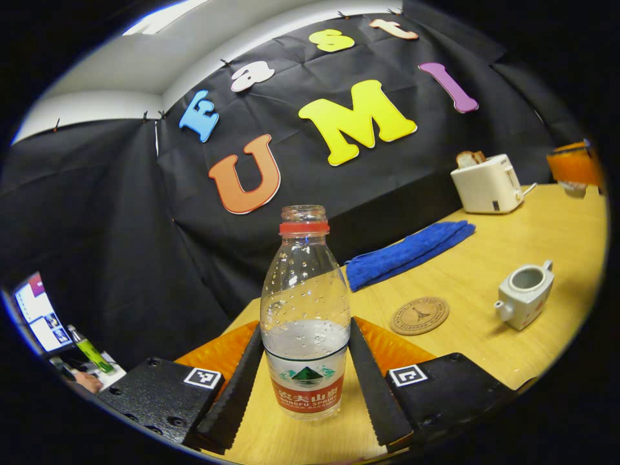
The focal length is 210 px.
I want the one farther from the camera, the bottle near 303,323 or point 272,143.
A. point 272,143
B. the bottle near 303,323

A

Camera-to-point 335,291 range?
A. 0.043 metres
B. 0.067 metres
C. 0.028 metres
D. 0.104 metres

D

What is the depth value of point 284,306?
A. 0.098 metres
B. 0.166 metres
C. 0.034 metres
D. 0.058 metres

A

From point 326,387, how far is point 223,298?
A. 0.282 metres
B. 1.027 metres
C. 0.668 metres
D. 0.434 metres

C

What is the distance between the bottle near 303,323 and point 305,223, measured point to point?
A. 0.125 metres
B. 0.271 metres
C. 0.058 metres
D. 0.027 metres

C

